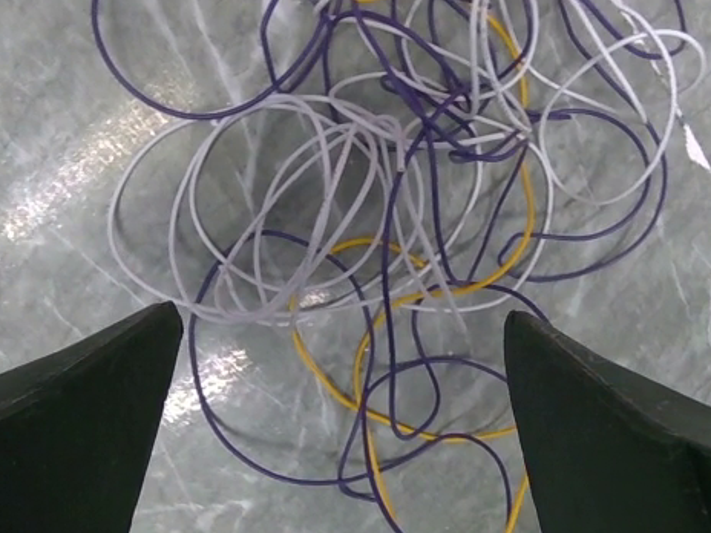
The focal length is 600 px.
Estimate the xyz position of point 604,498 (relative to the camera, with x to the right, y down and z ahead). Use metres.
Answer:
(0.037, 0.034, 0.088)

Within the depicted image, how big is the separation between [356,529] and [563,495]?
17.5cm

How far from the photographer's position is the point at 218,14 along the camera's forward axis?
0.206 m

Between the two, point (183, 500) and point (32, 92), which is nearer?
point (32, 92)

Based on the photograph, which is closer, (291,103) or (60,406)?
(60,406)

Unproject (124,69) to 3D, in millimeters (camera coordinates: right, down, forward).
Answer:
(-79, -68, 204)

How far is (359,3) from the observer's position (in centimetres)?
21.4

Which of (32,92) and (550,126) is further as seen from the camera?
(550,126)

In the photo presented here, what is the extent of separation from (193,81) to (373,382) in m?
0.135

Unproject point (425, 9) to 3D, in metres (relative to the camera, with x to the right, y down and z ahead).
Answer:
(0.026, -0.095, 0.219)

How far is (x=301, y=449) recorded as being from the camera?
248 mm

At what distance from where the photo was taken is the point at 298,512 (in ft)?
0.834

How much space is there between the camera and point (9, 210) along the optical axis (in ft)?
0.678

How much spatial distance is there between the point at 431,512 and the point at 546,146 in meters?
0.166

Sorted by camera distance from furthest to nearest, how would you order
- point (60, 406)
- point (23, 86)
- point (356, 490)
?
1. point (356, 490)
2. point (23, 86)
3. point (60, 406)

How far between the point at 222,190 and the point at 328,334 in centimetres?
6.9

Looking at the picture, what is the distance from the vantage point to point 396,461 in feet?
0.840

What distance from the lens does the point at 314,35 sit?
21.4cm

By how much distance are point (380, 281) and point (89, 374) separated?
147 millimetres

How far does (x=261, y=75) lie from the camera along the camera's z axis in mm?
213

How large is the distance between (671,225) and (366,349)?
0.475 ft

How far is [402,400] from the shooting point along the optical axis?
0.828 ft

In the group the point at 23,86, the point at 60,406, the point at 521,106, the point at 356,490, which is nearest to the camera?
the point at 60,406
